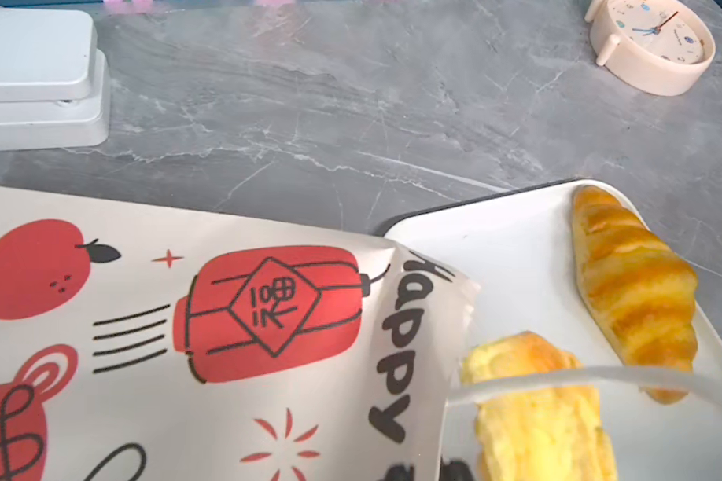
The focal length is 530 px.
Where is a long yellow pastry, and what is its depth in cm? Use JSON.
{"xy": [637, 283], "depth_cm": 34.0}
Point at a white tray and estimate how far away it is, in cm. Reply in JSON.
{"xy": [506, 237], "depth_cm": 39.1}
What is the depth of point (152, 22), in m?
0.432
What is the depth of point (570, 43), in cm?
56.1
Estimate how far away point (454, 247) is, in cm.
37.3
